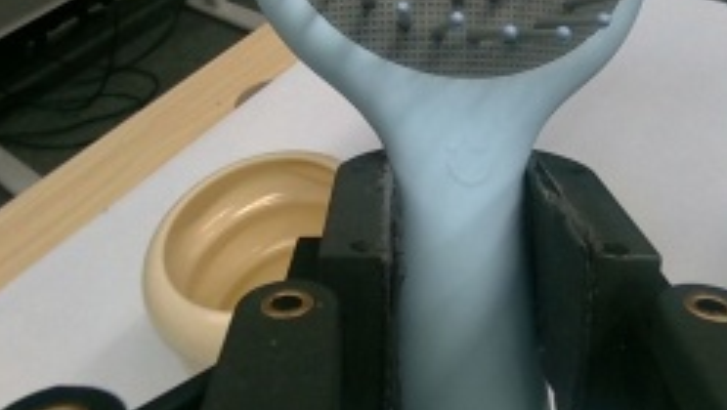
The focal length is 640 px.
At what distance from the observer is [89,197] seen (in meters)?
0.462

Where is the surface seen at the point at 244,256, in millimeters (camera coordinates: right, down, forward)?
(-53, 23, 294)

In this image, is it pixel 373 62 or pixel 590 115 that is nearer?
pixel 373 62

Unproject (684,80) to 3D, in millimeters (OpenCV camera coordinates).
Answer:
(216, -84, 410)

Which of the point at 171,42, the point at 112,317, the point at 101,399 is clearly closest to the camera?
the point at 101,399

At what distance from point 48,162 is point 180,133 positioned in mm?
1240

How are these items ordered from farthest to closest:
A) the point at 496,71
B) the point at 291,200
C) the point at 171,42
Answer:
the point at 171,42, the point at 291,200, the point at 496,71

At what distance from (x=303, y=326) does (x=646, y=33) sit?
1.506 ft

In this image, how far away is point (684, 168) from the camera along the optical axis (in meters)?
0.362

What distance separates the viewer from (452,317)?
0.280 feet

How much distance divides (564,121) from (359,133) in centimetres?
13.6

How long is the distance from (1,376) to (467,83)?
348 millimetres

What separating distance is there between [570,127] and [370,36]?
343mm

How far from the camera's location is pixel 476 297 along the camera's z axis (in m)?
0.085

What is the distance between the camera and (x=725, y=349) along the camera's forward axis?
0.202ft

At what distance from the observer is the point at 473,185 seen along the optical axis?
0.086m

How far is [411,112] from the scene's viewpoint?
8.7 centimetres

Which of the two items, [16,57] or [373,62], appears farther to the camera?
[16,57]

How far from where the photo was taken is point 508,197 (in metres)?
0.088

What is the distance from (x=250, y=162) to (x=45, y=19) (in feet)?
6.347

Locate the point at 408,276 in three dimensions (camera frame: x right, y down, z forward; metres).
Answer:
(0.007, 0.010, 0.090)

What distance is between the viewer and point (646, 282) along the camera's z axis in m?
0.072

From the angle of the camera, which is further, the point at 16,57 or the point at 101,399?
the point at 16,57
